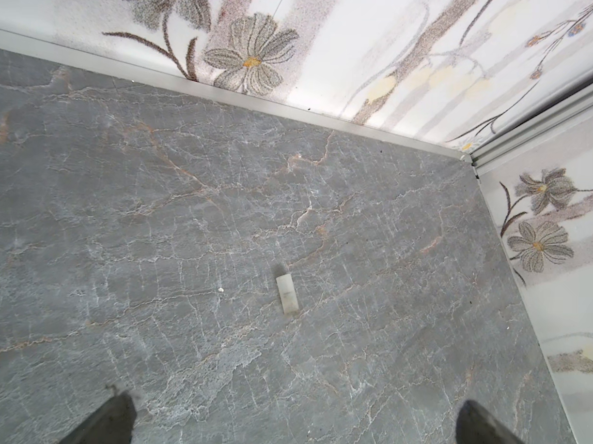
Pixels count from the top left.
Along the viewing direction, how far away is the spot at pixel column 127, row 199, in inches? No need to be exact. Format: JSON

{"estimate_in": 11}

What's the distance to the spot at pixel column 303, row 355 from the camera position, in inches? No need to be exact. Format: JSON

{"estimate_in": 12}

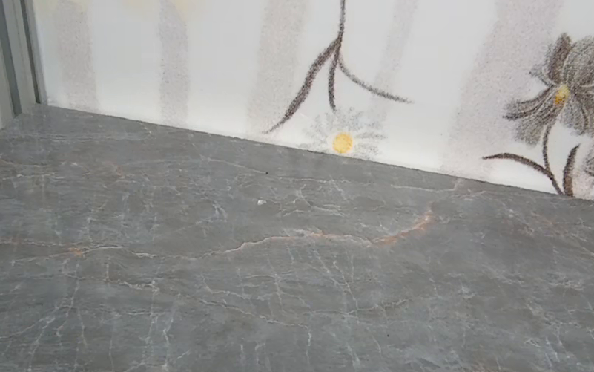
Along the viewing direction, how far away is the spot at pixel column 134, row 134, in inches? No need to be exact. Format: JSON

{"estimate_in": 17}

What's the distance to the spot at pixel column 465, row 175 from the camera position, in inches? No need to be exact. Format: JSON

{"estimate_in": 17}

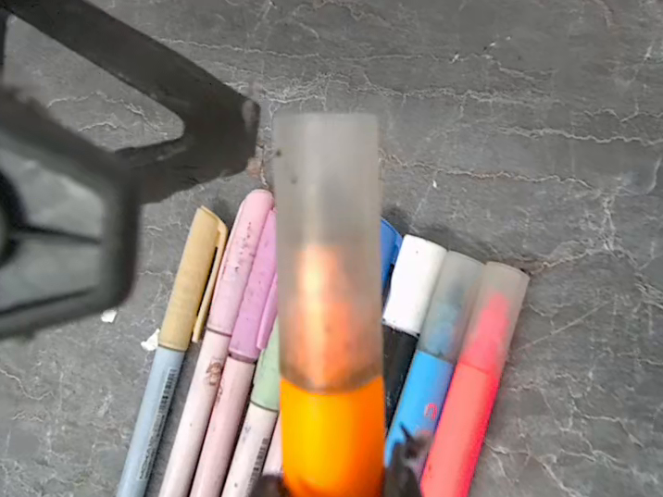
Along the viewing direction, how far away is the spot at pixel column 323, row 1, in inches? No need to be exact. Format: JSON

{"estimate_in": 12}

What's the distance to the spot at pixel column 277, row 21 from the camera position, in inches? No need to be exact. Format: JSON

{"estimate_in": 12}

